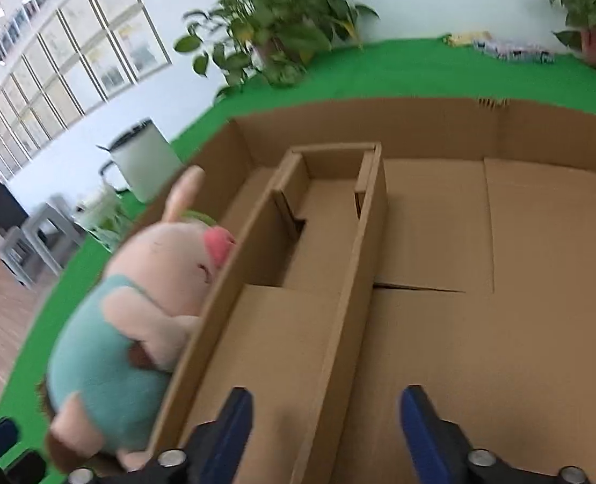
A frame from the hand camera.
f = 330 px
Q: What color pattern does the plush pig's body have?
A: Its head and arms are pink, and its middle is a plain teal color.
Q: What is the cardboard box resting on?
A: a green-covered table
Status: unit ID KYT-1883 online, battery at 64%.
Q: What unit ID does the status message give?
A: KYT-1883
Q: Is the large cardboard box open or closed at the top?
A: It is open at the top, so its inside can be seen.
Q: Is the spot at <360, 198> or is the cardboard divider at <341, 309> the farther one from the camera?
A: the spot at <360, 198>
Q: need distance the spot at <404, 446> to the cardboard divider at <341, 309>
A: approximately 8.3 cm
